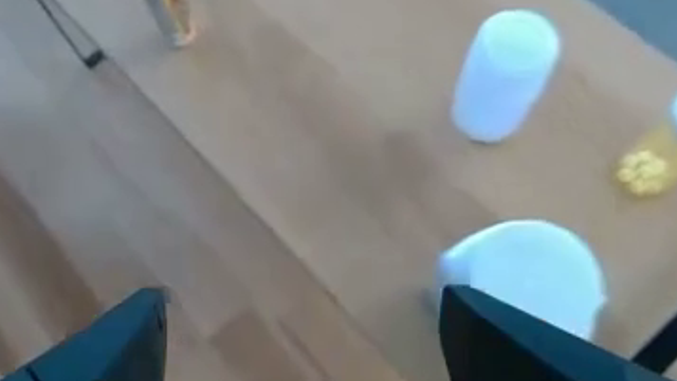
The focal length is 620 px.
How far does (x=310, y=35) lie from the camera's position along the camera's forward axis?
33.1cm

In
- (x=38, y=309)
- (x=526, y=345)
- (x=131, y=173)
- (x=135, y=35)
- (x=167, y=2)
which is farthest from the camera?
(x=131, y=173)

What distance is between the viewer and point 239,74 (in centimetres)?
32.1

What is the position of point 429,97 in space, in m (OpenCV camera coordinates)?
(0.044, -0.046, 0.318)

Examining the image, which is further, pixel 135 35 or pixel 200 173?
pixel 200 173

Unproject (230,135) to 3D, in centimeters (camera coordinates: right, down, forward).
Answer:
(-5.5, -2.8, 30.8)

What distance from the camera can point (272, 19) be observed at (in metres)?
0.334

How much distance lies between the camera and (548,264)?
0.198 m

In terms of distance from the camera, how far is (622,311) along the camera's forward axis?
276 millimetres

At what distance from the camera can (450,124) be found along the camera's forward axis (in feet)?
1.020

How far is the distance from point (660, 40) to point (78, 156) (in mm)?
1370

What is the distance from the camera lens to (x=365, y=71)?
1.062ft

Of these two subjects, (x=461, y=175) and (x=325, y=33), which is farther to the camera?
(x=325, y=33)

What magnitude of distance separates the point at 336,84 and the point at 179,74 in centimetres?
8.3

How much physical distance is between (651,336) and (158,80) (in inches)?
10.15

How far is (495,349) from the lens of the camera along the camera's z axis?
9.0 centimetres

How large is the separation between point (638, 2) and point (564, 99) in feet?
4.438

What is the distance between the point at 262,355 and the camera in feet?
1.368

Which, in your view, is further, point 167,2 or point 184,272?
point 184,272

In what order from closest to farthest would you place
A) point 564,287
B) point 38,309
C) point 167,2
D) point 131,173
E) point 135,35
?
point 564,287
point 167,2
point 135,35
point 38,309
point 131,173

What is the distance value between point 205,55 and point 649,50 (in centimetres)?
22.3

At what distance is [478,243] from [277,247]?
0.845 feet

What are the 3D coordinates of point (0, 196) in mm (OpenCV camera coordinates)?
(-266, 4, 454)
